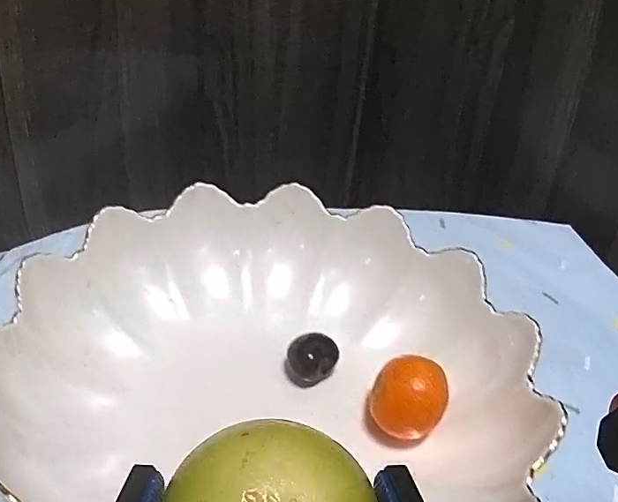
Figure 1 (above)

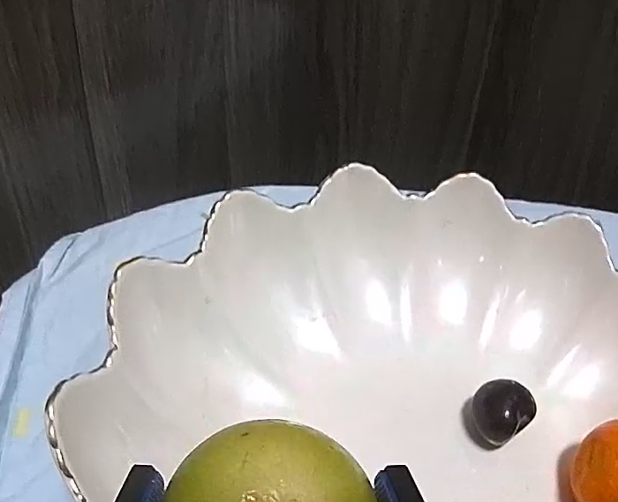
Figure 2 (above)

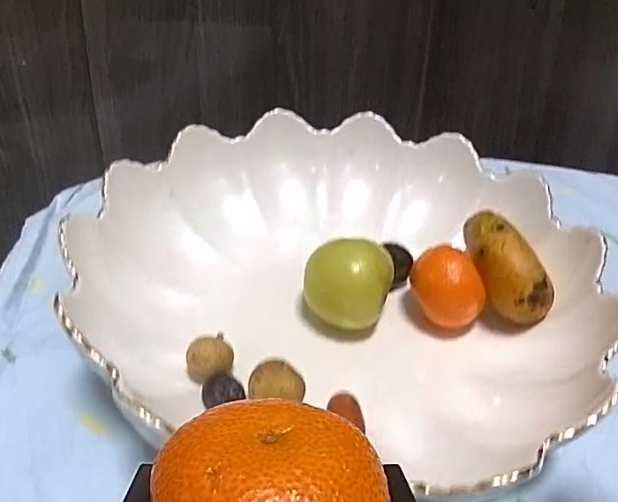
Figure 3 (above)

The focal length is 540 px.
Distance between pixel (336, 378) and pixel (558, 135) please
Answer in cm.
approx. 46 centimeters
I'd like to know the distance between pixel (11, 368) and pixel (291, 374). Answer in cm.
approx. 15 centimeters
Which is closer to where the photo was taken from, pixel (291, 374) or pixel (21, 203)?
pixel (291, 374)
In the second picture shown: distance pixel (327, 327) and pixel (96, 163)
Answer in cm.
approx. 21 centimeters
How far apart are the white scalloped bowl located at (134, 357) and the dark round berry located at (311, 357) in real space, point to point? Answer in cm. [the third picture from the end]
approx. 10 centimeters
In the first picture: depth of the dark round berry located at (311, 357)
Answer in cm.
approx. 29 centimeters
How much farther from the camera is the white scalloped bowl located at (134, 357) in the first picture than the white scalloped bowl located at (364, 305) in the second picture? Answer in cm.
4 centimeters
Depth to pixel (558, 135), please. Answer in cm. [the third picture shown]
approx. 58 centimeters
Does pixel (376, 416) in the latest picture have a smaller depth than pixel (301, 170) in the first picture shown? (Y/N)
Y
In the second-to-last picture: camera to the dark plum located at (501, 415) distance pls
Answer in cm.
approx. 21 centimeters
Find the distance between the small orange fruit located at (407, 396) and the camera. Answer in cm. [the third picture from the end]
approx. 26 centimeters
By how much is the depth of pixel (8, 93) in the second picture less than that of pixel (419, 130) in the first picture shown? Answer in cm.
37 centimeters
